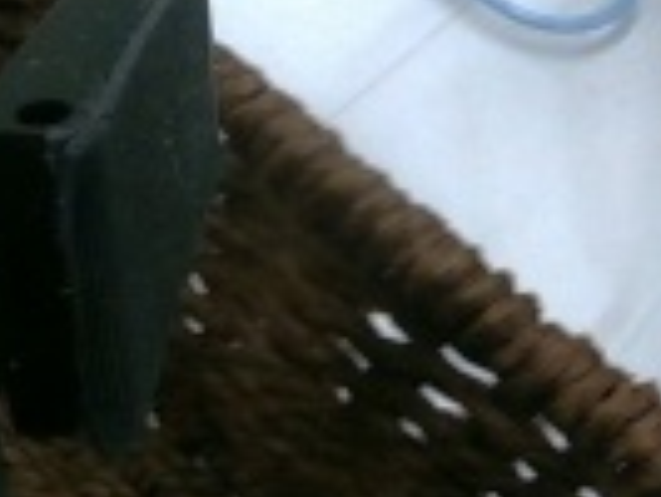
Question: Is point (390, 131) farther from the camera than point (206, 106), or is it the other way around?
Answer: point (390, 131)

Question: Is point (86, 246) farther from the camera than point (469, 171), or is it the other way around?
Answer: point (469, 171)

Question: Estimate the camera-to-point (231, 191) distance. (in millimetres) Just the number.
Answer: 149

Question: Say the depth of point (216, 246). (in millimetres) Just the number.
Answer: 162

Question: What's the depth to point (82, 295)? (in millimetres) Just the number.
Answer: 84

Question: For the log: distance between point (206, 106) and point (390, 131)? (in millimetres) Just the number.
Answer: 164

